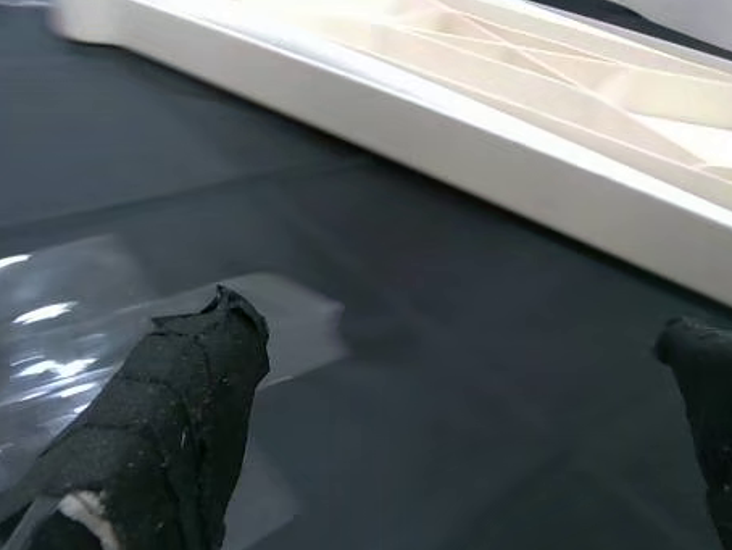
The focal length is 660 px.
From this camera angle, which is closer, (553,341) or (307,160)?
(553,341)

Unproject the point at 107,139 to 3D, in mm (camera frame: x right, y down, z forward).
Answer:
(-117, -62, 309)

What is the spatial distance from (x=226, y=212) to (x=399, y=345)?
0.328ft

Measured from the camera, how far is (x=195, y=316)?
90 millimetres

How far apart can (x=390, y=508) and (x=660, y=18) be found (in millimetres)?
817

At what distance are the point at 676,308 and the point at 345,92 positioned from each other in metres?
0.181

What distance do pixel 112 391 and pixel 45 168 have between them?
240 mm

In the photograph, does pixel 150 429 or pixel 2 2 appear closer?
pixel 150 429

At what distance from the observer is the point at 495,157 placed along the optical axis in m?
0.283

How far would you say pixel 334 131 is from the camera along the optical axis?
33.4 centimetres

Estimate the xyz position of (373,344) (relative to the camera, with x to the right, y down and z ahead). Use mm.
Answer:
(3, 22, 213)

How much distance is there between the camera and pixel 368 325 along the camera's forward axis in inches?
8.69

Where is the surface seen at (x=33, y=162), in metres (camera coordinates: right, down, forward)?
(-0.138, -0.047, 0.285)

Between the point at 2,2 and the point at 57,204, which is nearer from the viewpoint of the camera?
the point at 57,204

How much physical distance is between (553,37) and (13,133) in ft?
1.149

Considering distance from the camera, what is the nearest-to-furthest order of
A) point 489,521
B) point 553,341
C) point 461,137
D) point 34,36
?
1. point 489,521
2. point 553,341
3. point 461,137
4. point 34,36

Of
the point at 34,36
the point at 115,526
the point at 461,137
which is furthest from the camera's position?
the point at 34,36

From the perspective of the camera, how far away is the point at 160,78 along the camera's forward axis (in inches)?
14.92

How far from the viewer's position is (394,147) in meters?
0.315

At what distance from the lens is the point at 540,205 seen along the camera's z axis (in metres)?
0.280

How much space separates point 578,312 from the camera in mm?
239

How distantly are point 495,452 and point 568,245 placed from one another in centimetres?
12.8

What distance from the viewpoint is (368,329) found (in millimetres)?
219
